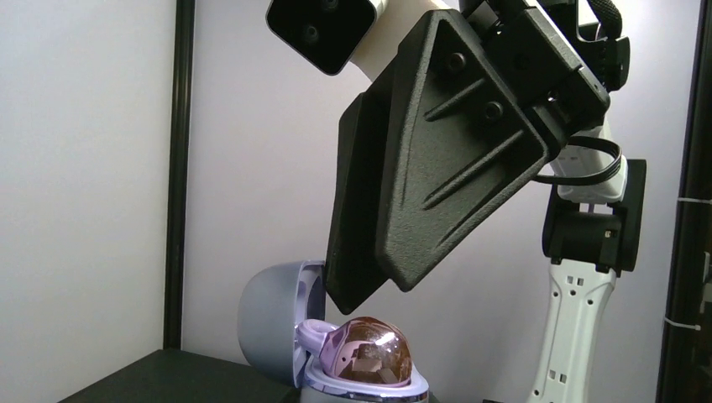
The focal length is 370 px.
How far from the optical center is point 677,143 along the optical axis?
590mm

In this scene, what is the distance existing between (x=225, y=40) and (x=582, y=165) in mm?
767

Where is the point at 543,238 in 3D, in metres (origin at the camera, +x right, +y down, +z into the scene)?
(0.223, 0.042, 0.439)

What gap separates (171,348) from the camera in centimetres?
84.2

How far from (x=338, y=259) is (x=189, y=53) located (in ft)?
2.882

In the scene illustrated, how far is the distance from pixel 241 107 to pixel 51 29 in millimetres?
330

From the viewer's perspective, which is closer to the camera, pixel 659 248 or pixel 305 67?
pixel 659 248

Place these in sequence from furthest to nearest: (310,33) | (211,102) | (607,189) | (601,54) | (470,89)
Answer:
(211,102), (607,189), (601,54), (310,33), (470,89)

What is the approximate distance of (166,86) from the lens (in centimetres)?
80.4

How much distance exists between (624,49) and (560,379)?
0.328m

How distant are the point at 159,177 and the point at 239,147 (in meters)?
0.190

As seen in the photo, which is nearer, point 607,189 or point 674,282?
point 607,189

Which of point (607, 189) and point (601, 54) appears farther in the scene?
point (607, 189)

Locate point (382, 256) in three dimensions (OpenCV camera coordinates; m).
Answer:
(0.006, 0.013, 0.093)

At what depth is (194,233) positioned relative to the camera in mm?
845

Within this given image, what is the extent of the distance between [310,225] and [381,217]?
0.674m

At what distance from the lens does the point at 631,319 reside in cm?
62.2

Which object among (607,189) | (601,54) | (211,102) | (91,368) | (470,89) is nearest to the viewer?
(470,89)

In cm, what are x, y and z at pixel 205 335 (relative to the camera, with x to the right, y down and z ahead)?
(-35.5, 30.2, 83.8)

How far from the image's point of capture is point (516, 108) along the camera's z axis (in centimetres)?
12.3

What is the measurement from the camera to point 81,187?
639 millimetres

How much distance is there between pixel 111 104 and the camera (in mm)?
680

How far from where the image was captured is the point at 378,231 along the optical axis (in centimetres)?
9.8
